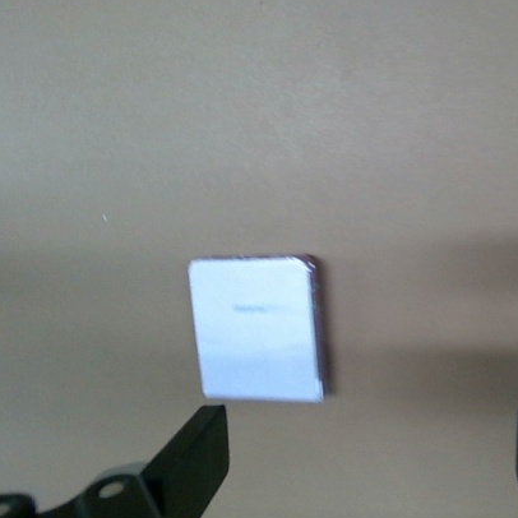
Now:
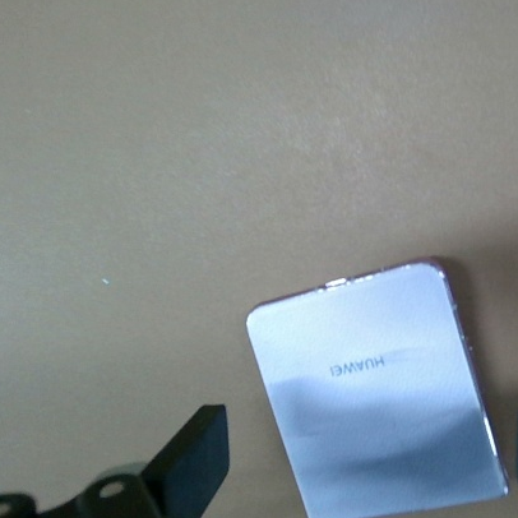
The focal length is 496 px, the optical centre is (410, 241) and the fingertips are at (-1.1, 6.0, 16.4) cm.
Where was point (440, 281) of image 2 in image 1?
[305, 272]
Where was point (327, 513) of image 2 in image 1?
[215, 388]
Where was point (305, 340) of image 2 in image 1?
[222, 286]
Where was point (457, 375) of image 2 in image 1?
[303, 326]
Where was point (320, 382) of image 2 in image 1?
[226, 313]
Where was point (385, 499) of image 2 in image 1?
[250, 387]
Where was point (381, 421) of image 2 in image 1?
[256, 342]
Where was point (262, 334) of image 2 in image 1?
[197, 277]
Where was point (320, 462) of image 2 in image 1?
[217, 359]
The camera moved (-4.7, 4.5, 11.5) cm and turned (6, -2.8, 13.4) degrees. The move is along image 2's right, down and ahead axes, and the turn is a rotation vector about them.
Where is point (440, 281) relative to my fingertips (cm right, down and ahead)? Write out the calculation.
Same point in image 1: (305, 272)
Lens distortion: small
Without the rotation = (305, 272) rotated by (-6, 2.8, -13.4) degrees = (345, 345)
Disparity in x = 345 - 440 = -95 px
Pixels from centre = 345 - 410 = -65 px
Depth = (focal length * move right - pixels from centre * move ahead) / disparity = (496 * (-4.7) - (-65) * 11.5) / (-95) = (-2331.2 - (-747.5)) / (-95) = -1583.7 / (-95) = 16.7 cm
Right of the camera = (x - centre x) * depth / focal length = (440 - 410) * 16.7 / 496 = 1.0 cm
Down from the camera = (y - centre y) * depth / focal length = (281 - 241) * 16.7 / 496 = 1.3 cm
Offset = (right, down, depth) - fingertips = (1.0, 1.3, 16.7) - (-1.1, 6.0, 16.4) = (2.1, -4.7, 0.3) cm
Between the fingers? no
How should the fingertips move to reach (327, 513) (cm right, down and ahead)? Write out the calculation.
Same point in image 1: (215, 388)
Lens distortion: small
Without the rotation = (215, 388) rotated by (-6, 2.8, -13.4) degrees = (281, 483)
Disparity in x = 281 - 327 = -46 px
Pixels from centre = 281 - 410 = -129 px
Depth = (focal length * move right - pixels from centre * move ahead) / disparity = (496 * (-4.7) - (-129) * 11.5) / (-46) = (-2331.2 - (-1483.5)) / (-46) = -847.7 / (-46) = 18.4 cm
Right of the camera ~ -3.1 cm
Down from the camera ~ 10.2 cm
Offset = (right, down, depth) - fingertips = (-3.1, 10.2, 18.4) - (-1.1, 6.0, 16.4) = (-2.0, 4.2, 2.0) cm
Between the fingers? no
